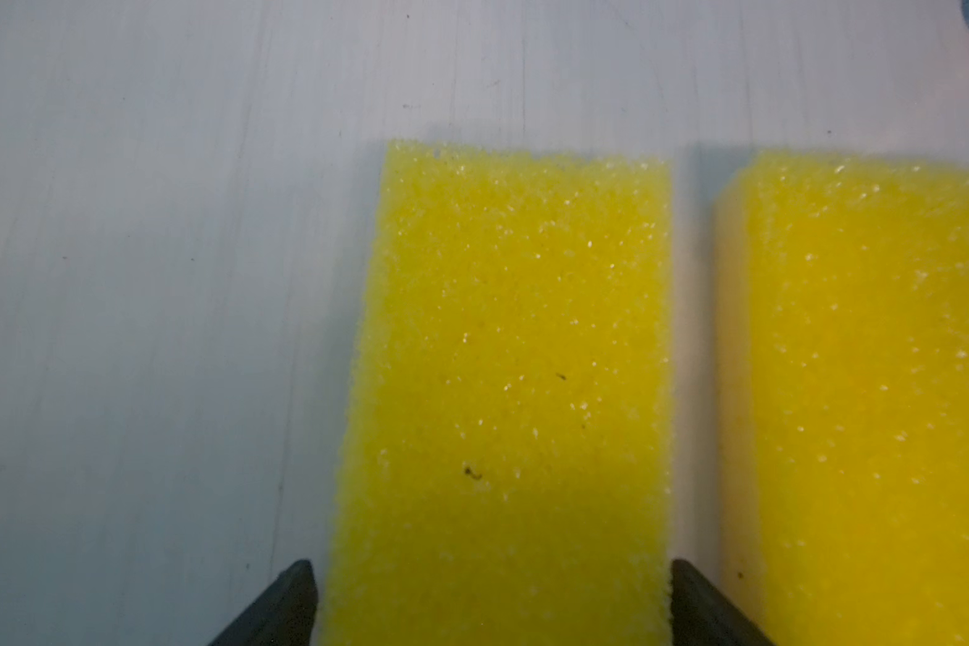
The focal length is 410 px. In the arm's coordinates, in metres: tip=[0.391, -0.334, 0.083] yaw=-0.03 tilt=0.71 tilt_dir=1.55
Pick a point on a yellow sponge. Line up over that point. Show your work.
Yellow sponge: pixel (496, 606)
Going straight down, the gripper lands at: (483, 583)
Offset right in the image ~ 0.003 m
Offset up in the image ~ 0.001 m
Image right, in the arm's axes = (cos(yaw), sin(yaw)) = (cos(-0.03), sin(-0.03)) = (1.000, -0.030)
Image up, in the arm's axes = (-sin(yaw), cos(yaw)) = (0.030, 1.000)
Move = offset right * image right + offset up * image up = 0.003 * (1.000, -0.030) + 0.001 * (0.030, 1.000) = (0.003, 0.001) m
Goal = tip + move = (0.391, -0.334) + (0.003, 0.001) = (0.394, -0.333) m
Distance to move = sqrt(0.003**2 + 0.001**2) = 0.003 m
Already lined up (within 0.02 m)? 0.003 < 0.02, so yes
